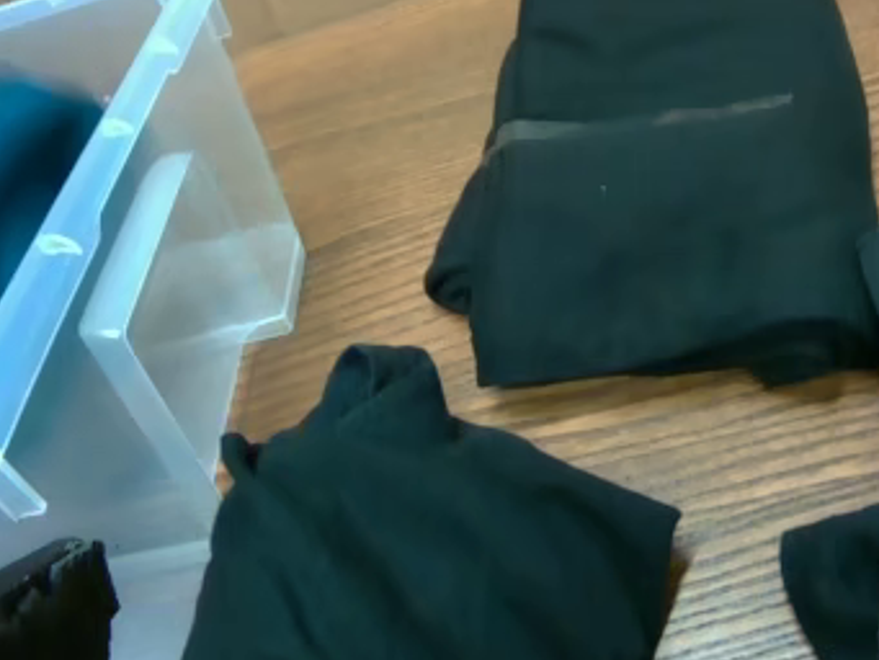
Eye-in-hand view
If the gripper's fingertips can go 30 cm, is the black garment at (416, 568) too far away to reach in a straight line? No.
left or right: which way should the container at (68, 297) move to be centred horizontally in the shot? Right.
Vertical direction only, in the image: which way is the container at (68, 297) from the black garment at (416, 568), up or down? Up.
